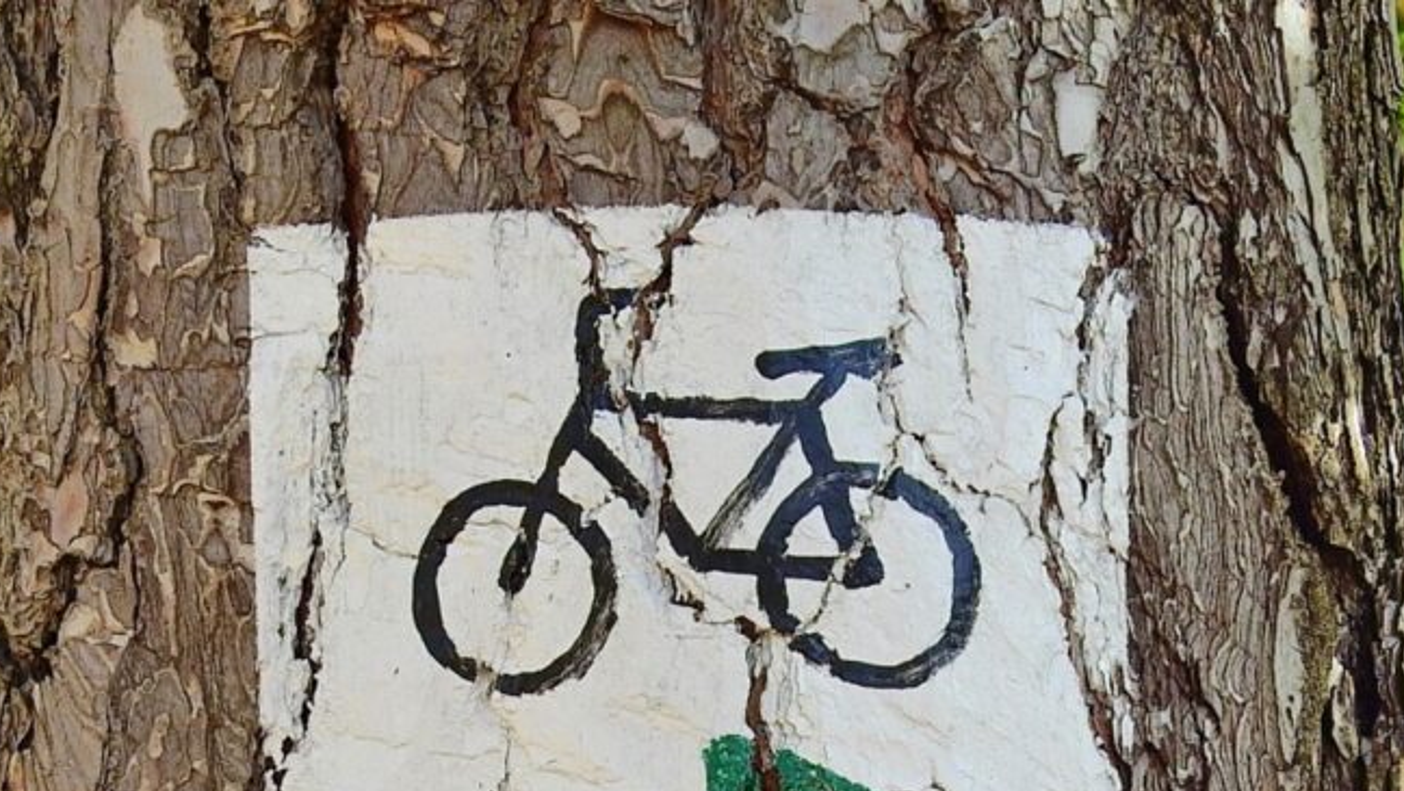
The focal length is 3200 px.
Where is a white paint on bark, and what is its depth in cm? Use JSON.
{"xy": [692, 633], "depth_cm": 72.0}
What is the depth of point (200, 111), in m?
0.75
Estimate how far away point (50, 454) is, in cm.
75.6
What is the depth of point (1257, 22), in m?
0.79
